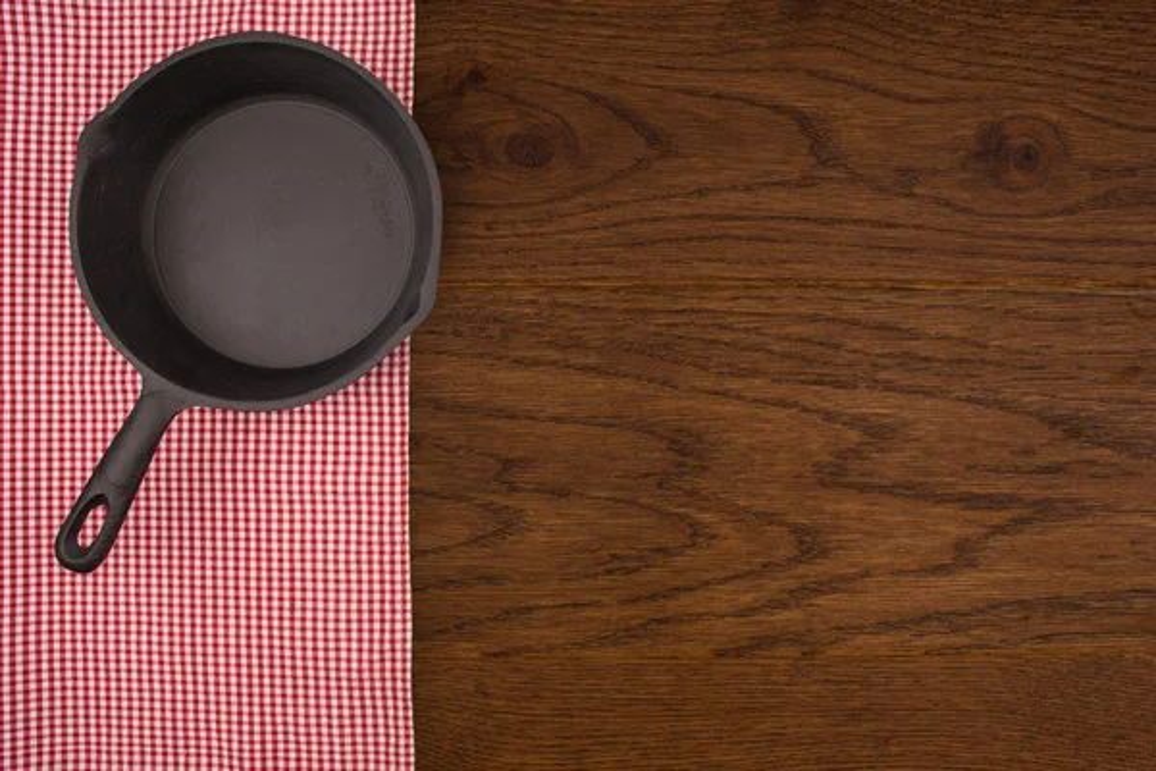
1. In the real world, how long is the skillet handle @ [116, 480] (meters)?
Around 0.107 meters, longest side.
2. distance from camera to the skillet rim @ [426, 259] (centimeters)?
About 73.2 centimeters from the camera.
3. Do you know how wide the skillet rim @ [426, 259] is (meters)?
About 0.199 meters across.
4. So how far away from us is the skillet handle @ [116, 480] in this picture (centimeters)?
Maybe 69.4 centimeters.
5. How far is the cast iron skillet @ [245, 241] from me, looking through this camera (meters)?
The camera is 0.756 meters from the cast iron skillet @ [245, 241].
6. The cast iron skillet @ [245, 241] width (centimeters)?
That'd be about 21.8 centimeters.
